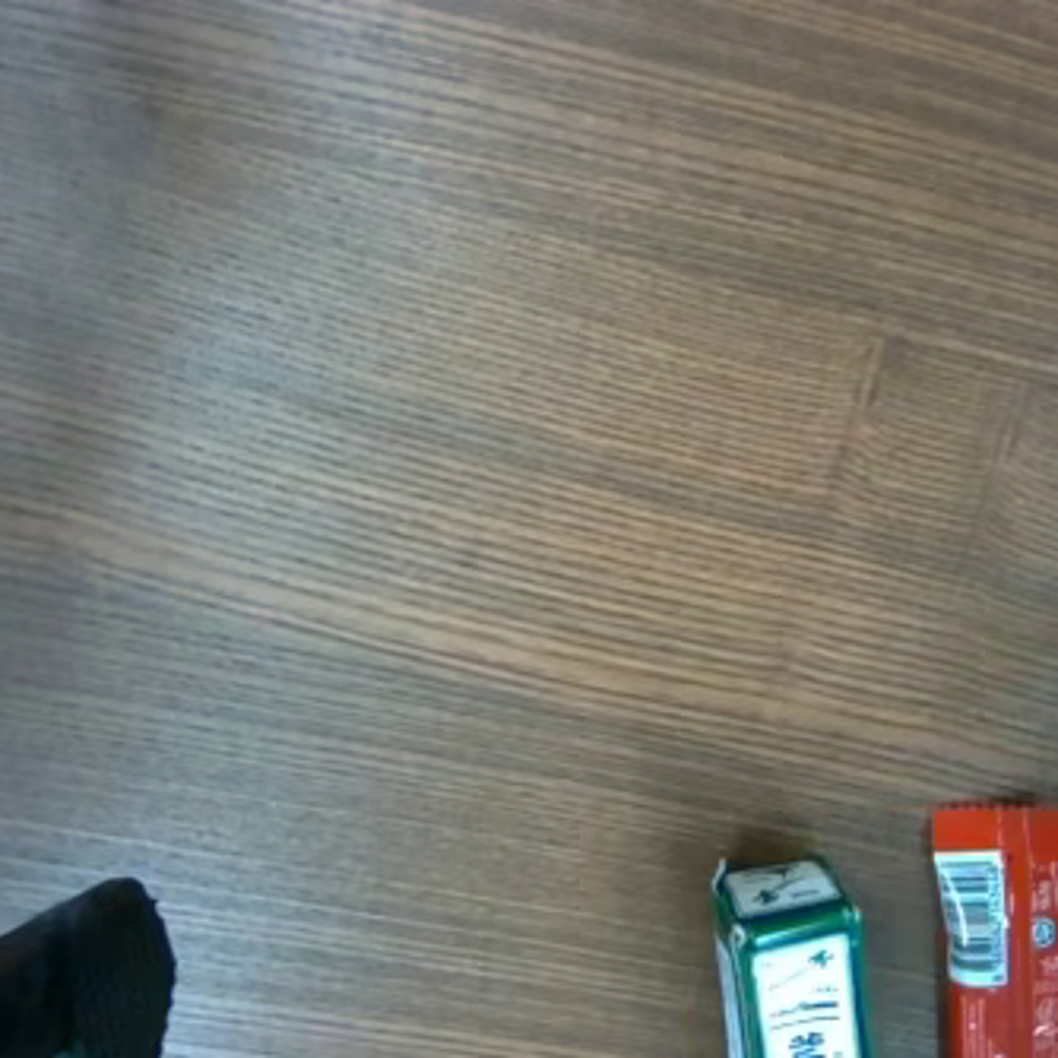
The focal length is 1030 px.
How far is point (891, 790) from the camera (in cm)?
25.0
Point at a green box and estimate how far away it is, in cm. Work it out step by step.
Location: (790, 923)
Edges: (725, 1008), (864, 996)
Size in the image = sqrt((864 - 725)^2 + (1008 - 996)^2) = 140 px
True size ≈ 3.1 cm
Distance = focal length * true size / size in the image = 1030 * 3.1 / 140 = 22.8 cm
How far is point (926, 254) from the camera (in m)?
0.236
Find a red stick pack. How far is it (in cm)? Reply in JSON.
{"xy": [1002, 844], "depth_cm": 24.7}
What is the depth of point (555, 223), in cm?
22.7
